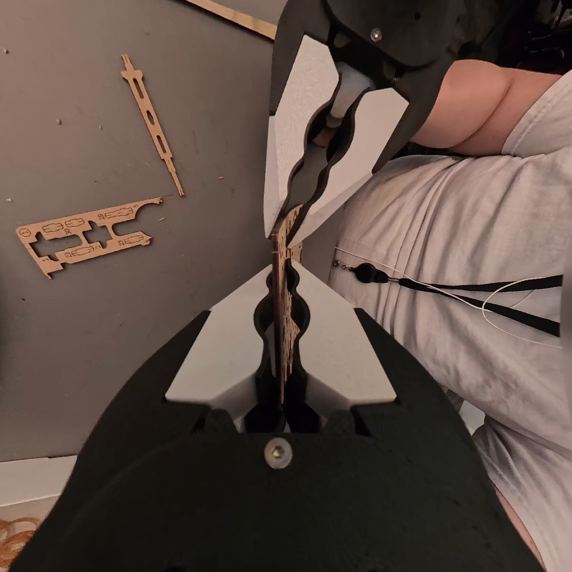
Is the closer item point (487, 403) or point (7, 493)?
point (7, 493)

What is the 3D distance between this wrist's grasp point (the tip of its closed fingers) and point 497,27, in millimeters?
2038

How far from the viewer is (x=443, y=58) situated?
0.130 meters

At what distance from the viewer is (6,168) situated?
5.31 inches

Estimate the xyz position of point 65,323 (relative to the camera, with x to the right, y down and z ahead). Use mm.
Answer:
(-158, 27, 172)

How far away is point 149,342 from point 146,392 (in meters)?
0.164

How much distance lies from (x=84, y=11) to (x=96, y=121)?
0.052 meters

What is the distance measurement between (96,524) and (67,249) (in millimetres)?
173

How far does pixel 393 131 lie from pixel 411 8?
0.054 m

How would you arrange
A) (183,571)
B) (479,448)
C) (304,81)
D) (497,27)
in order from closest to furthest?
(183,571) → (304,81) → (479,448) → (497,27)

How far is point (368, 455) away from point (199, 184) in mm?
201

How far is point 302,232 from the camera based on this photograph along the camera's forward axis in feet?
0.480

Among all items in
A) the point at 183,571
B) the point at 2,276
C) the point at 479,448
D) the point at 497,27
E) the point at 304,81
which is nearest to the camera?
the point at 183,571

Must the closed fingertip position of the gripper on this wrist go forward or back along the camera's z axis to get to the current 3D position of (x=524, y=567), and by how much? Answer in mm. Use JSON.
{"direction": "back", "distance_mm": 113}

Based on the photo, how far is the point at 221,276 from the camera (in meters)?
0.225

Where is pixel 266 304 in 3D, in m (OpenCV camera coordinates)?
(-0.008, 0.008, 0.102)

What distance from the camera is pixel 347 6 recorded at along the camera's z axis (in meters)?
0.116

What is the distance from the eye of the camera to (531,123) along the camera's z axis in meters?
0.279

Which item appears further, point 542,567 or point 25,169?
point 25,169

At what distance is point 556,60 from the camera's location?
4.036 ft

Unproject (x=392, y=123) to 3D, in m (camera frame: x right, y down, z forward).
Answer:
(0.059, -0.091, 0.133)

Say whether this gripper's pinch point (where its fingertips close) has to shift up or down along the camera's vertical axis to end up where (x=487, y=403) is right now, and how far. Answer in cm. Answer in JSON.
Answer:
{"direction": "down", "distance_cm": 16.4}

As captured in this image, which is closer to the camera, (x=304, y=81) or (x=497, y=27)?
(x=304, y=81)

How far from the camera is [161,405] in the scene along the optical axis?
6.3cm

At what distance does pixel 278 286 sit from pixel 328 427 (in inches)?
2.78

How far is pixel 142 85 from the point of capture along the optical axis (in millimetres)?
151

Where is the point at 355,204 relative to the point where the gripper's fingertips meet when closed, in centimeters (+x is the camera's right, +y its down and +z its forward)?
(11.1, -11.5, 22.7)
